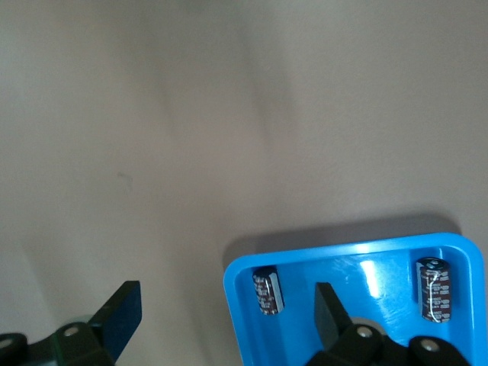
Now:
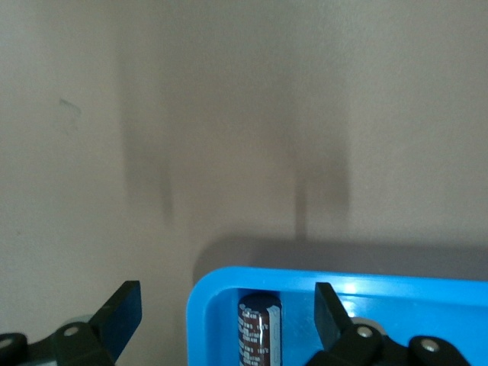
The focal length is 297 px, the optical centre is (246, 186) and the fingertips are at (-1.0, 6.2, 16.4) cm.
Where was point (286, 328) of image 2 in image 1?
[283, 284]
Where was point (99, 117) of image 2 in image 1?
[144, 180]
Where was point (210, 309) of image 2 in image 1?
[237, 281]
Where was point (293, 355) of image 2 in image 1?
[291, 299]
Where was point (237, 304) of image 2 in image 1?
[252, 276]
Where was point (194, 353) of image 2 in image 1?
[232, 308]
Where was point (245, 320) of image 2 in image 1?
[258, 284]
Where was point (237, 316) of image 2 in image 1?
[253, 282]
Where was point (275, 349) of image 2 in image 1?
[278, 296]
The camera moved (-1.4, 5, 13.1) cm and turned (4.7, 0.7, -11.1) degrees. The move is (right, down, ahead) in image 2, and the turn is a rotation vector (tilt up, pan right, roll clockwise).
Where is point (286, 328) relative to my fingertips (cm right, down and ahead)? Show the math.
Same point in image 1: (283, 284)
Lens distortion: small
With the camera's turn undone = (283, 284) rotated by (-4.7, -0.7, 11.1) degrees = (258, 317)
Parallax in x = 258 - 286 = -28 px
Pixels from centre = 258 - 246 = 12 px
Depth = (focal length * move right - pixels from centre * move ahead) / parallax = (297 * (-1.4) - 12 * 13.1) / (-28) = (-415.8 - 157.2) / (-28) = -573 / (-28) = 20.5 cm
Right of the camera = (x - centre x) * depth / focal length = (286 - 246) * 20.5 / 297 = 2.8 cm
Down from the camera = (y - centre y) * depth / focal length = (328 - 186) * 20.5 / 297 = 9.8 cm
Offset = (right, down, depth) - fingertips = (2.8, 9.8, 20.5) - (-1.0, 6.2, 16.4) = (3.8, 3.6, 4.1) cm
Between the fingers? no
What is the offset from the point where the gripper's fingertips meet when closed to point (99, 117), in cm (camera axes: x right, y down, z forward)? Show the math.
Same point in image 1: (144, 180)
Lens distortion: small
With the camera's turn undone = (144, 180) rotated by (-4.7, -0.7, 11.1) degrees = (141, 184)
Parallax in y = 184 - 117 = 67 px
Pixels from centre = 184 - 186 = -2 px
Depth = (focal length * move down - pixels from centre * move ahead) / parallax = (297 * 5 - (-2) * 13.1) / 67 = (1485 - (-26.2)) / 67 = 1511.2 / 67 = 22.6 cm
Right of the camera ~ -11.4 cm
Down from the camera ~ -5.2 cm
Offset = (right, down, depth) - fingertips = (-11.4, -5.2, 22.6) - (-1.0, 6.2, 16.4) = (-10.4, -11.4, 6.2) cm
Between the fingers? no
